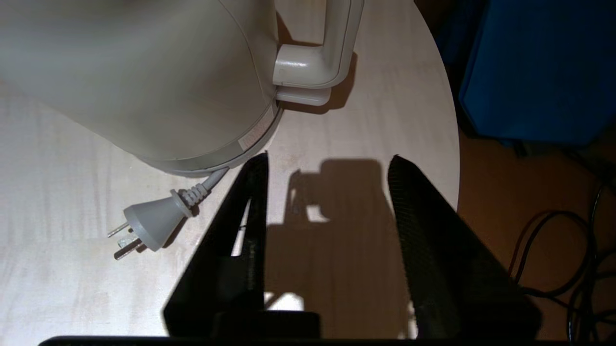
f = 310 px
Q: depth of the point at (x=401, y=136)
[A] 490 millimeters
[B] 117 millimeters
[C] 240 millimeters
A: [C]
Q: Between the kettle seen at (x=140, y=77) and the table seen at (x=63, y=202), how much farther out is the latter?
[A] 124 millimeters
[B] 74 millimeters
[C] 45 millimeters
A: [A]
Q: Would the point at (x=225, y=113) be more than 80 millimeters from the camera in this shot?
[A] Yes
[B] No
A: [A]
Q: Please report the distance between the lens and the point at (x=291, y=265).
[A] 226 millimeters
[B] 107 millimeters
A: [A]
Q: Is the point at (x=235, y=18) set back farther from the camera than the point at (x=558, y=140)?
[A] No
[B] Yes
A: [A]
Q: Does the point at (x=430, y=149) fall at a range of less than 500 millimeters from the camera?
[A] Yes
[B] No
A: [A]
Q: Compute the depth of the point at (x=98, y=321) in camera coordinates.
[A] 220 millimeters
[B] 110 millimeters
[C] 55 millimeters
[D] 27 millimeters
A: [A]
